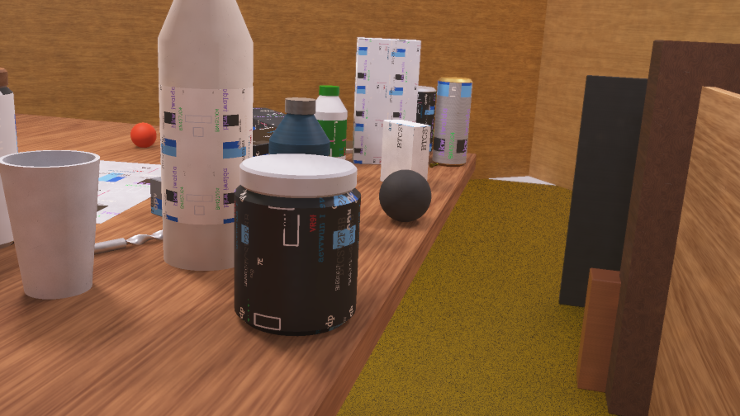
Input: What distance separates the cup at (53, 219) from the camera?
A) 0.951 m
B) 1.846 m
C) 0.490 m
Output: C) 0.490 m
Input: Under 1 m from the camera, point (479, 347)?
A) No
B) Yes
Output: A) No
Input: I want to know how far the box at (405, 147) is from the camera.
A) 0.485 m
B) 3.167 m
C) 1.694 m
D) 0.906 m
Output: D) 0.906 m
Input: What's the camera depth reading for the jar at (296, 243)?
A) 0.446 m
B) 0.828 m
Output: A) 0.446 m
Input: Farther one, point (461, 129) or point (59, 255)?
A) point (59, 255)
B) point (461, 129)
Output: B) point (461, 129)
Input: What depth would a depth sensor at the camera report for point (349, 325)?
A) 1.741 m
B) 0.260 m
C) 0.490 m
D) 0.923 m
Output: C) 0.490 m
